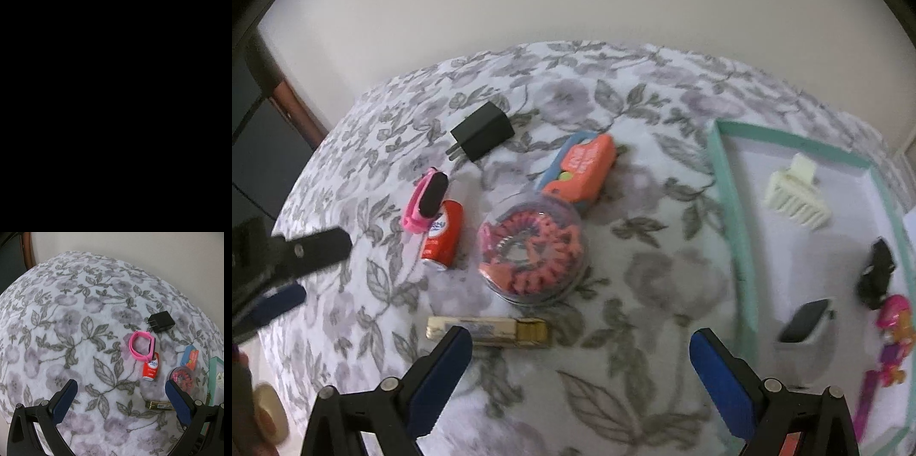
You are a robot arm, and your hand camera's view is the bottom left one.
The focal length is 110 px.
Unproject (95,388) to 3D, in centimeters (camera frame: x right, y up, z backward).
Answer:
(-3.0, -7.7, -17.4)

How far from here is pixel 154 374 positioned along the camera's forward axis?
0.577ft

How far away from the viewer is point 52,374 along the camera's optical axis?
6.76 inches

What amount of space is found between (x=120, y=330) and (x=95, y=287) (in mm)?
159

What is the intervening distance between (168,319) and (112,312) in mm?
135

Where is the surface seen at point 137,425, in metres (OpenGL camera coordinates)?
(0.046, -0.152, -0.151)

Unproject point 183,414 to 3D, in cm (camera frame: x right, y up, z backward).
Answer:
(5.6, -5.6, -5.7)

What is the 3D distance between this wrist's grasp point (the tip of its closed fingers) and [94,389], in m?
0.07

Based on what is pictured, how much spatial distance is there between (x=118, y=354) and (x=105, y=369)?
0.04 m

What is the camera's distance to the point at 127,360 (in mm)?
201

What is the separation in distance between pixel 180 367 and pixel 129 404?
128 mm

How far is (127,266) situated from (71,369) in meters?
0.44

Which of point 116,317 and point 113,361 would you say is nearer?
point 113,361

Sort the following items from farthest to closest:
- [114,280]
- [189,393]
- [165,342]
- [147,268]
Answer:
[147,268] > [114,280] > [165,342] > [189,393]

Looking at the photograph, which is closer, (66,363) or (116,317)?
(66,363)

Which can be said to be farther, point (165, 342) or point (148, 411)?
point (165, 342)

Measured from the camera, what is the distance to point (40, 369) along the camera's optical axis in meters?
0.17

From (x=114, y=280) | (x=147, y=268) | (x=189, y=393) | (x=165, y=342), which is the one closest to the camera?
(x=189, y=393)

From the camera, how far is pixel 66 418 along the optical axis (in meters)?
0.14

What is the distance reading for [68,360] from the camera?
0.615ft

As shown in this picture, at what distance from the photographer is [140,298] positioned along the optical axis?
27.8 centimetres

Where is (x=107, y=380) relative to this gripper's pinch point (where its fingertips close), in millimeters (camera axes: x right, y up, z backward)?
(-18, -21, -55)

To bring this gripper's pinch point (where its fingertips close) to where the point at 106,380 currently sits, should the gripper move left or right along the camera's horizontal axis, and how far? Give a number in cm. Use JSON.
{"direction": "left", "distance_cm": 2.0}

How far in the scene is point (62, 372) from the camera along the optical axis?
0.18 metres

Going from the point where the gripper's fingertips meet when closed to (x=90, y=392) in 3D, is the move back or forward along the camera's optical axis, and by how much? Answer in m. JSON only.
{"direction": "forward", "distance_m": 0.042}

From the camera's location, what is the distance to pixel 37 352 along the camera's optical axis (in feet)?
0.60

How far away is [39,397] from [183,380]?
291 millimetres
